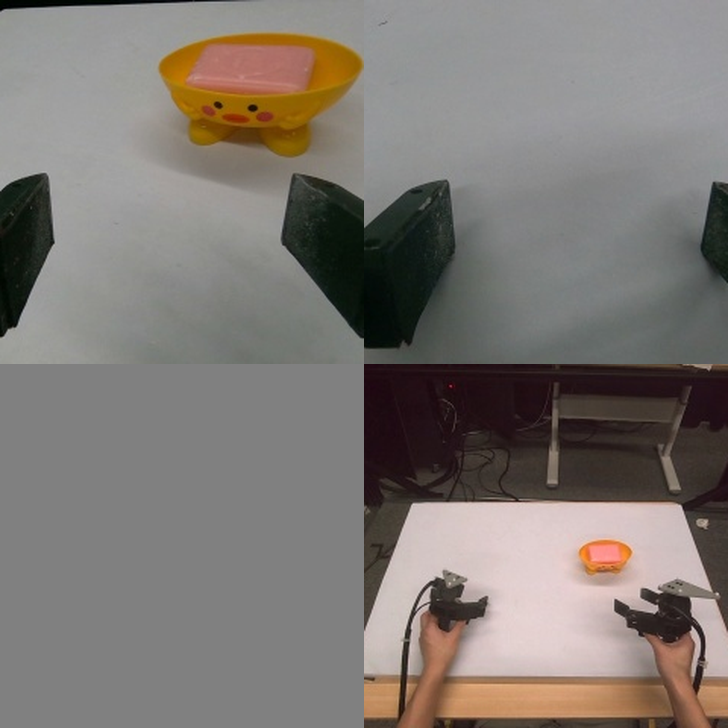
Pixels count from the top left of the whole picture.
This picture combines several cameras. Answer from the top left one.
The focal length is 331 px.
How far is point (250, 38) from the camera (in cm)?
23.9
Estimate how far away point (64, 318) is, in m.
0.19
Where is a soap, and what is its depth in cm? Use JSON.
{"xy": [252, 67], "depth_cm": 21.2}
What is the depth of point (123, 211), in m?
0.23
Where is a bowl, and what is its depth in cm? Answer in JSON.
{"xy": [263, 97], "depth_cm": 18.9}
